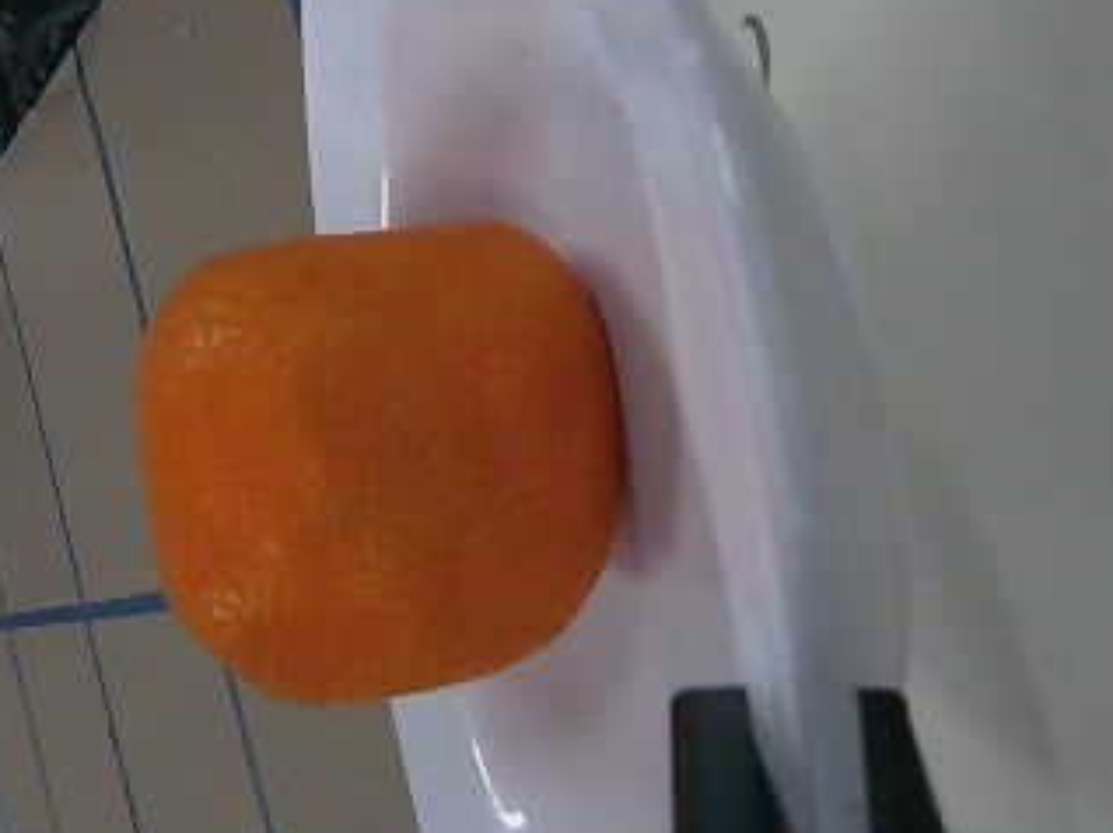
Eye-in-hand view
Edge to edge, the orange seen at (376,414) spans 7.0 cm.
